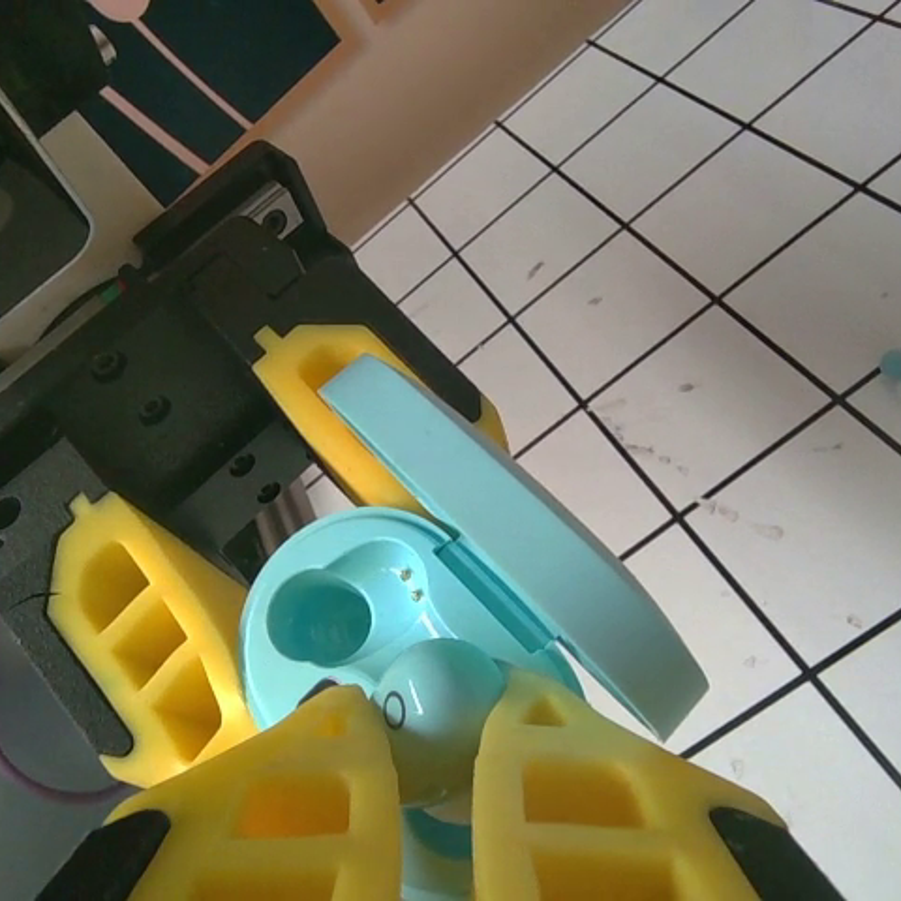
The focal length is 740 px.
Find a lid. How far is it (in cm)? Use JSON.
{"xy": [571, 595], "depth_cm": 6.8}
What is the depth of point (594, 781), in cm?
7.0
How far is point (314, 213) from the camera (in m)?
0.151
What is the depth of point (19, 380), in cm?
12.8
